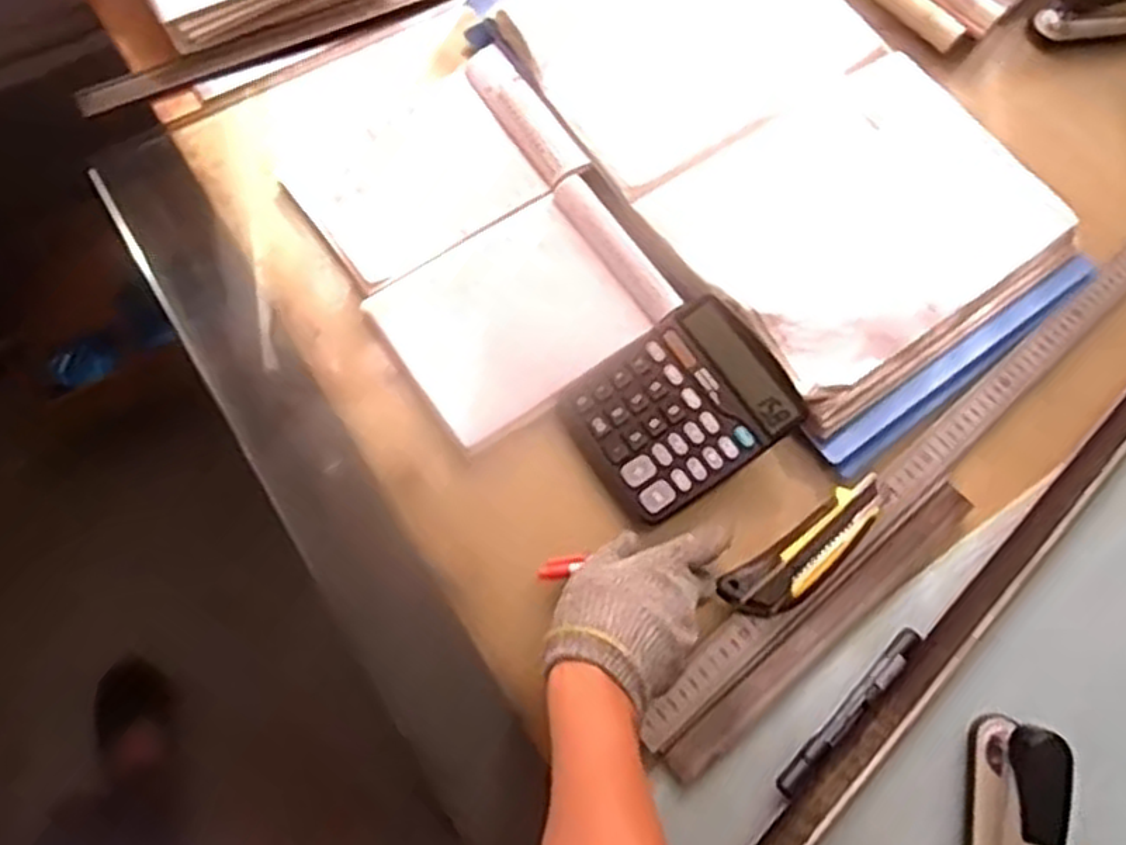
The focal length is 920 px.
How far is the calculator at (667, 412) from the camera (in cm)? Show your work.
Edges: (593, 473), (765, 348)
Physical size parallel to the image plane ≈ 15.3 cm
Size in the image = √((765 − 593)² + (473 − 348)²) = 213 px
Depth = focal length × physical size / size in the image = 920 × 15.3 / 213 = 66.1 cm
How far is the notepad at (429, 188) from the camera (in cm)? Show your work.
Edges: (315, 232), (509, 136)
Physical size parallel to the image plane ≈ 17.3 cm
Size in the image = √((509 − 315)² + (232 − 136)²) = 216 px
Depth = focal length × physical size / size in the image = 920 × 17.3 / 216 = 73.7 cm
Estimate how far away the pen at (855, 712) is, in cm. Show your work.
Edges: (917, 632), (779, 797)
Physical size parallel to the image plane ≈ 14.0 cm
Size in the image = √((917 − 779)² + (797 − 632)²) = 215 px
Depth = focal length × physical size / size in the image = 920 × 14.0 / 215 = 59.9 cm
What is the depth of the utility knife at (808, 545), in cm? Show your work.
Edges: (719, 599), (877, 479)
Physical size parallel to the image plane ≈ 13.5 cm
Size in the image = √((877 − 719)² + (599 − 479)²) = 198 px
Depth = focal length × physical size / size in the image = 920 × 13.5 / 198 = 62.7 cm
